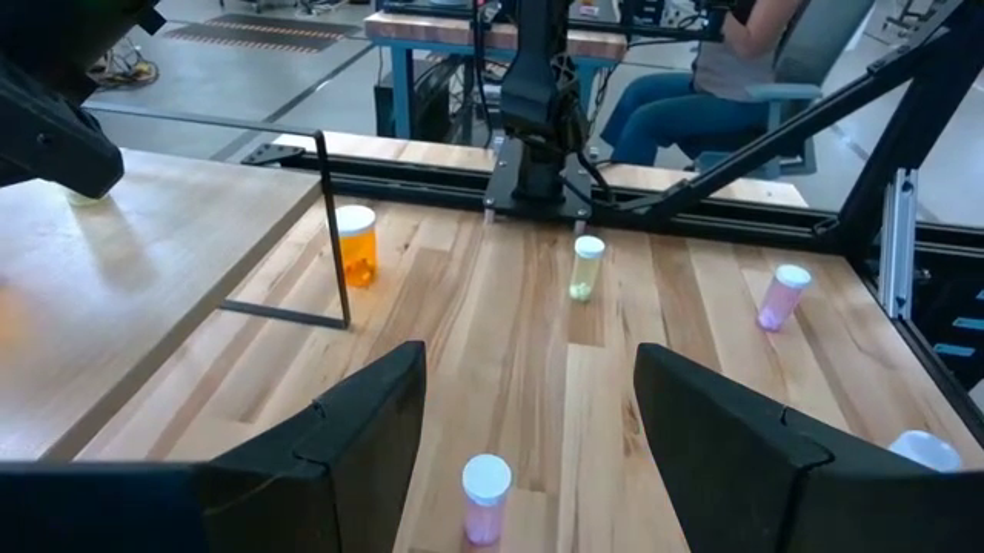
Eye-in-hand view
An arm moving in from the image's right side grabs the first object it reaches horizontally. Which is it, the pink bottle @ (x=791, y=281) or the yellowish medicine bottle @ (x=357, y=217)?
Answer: The pink bottle.
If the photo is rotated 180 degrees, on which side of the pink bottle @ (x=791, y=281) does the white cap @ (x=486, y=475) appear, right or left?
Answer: Right.
